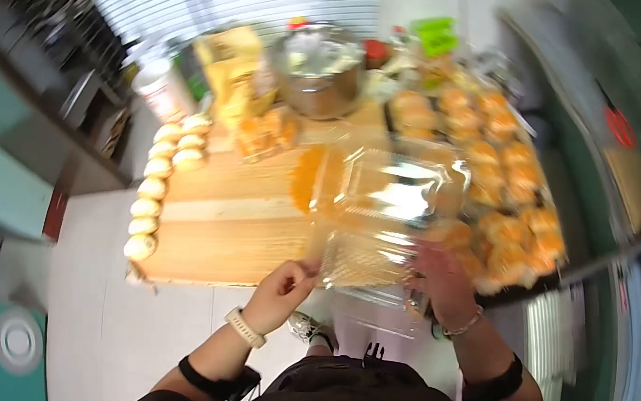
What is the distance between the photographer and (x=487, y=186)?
2.032 ft

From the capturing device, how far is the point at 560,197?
3.060ft

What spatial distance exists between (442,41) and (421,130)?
278 mm

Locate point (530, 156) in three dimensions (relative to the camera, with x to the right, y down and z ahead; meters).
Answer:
(0.561, -0.122, 0.627)

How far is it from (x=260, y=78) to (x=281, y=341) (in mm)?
1082

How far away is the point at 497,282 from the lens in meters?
0.538

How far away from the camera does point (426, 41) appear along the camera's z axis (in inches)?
26.23

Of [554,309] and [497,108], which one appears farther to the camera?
[554,309]

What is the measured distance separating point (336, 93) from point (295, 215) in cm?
30.5

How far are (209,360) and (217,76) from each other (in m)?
0.598

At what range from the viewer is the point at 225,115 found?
75.3 centimetres

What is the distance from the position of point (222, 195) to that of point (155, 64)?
18.12 inches

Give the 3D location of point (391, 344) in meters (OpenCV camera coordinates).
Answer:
(0.332, 0.653, 1.191)

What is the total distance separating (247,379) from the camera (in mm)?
368

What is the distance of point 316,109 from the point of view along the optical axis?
73.4cm

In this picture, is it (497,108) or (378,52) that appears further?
(378,52)

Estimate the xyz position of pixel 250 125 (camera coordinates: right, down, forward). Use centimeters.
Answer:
(-17.6, -19.3, 71.5)

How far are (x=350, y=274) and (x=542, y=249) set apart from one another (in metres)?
0.453

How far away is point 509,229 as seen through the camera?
53.7 cm

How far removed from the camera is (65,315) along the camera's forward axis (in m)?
1.199
